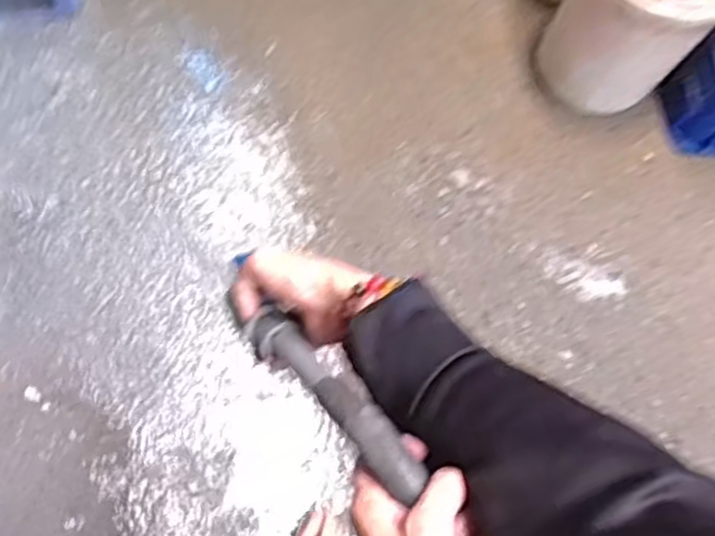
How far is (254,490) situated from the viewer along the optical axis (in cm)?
134.9

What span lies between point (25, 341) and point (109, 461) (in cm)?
31.3

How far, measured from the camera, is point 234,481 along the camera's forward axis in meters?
1.353

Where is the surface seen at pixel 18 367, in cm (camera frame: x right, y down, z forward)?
(-68.1, 19.1, 136.4)

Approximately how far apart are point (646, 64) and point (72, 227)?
1212 mm

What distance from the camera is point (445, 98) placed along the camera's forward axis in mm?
1835

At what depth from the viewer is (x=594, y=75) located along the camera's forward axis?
72.90 inches

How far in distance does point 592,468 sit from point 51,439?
3.937ft

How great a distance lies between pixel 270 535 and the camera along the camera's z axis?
1.311m

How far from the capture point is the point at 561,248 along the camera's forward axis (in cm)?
174.8

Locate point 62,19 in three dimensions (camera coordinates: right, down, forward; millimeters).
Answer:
(-688, -568, 1710)

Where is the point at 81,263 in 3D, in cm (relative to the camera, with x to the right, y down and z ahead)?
(-58.0, -1.5, 147.8)

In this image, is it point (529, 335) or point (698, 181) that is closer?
point (529, 335)

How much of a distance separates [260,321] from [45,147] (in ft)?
4.079

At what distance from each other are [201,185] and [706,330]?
108.7cm

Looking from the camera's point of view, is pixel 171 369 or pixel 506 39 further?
pixel 506 39

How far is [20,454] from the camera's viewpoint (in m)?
1.274

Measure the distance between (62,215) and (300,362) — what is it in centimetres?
118.8

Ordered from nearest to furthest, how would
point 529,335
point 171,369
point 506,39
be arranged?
point 171,369 → point 529,335 → point 506,39

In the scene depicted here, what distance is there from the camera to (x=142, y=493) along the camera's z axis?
1291mm

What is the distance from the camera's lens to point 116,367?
54.90 inches

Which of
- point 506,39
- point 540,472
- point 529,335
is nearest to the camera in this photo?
point 540,472

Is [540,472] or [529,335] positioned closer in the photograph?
[540,472]
